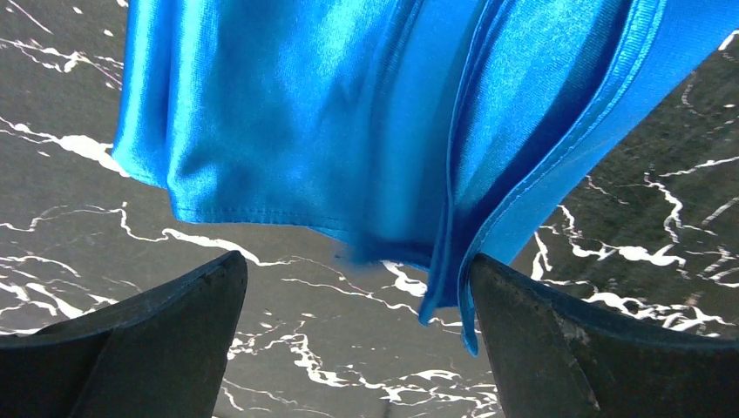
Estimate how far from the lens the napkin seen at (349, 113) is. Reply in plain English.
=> The range from the camera to the napkin seen at (349, 113) is 14.3cm.
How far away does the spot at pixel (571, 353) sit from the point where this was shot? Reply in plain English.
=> The spot at pixel (571, 353) is at a depth of 7.7cm.
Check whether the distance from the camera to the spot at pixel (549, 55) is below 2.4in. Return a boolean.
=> false
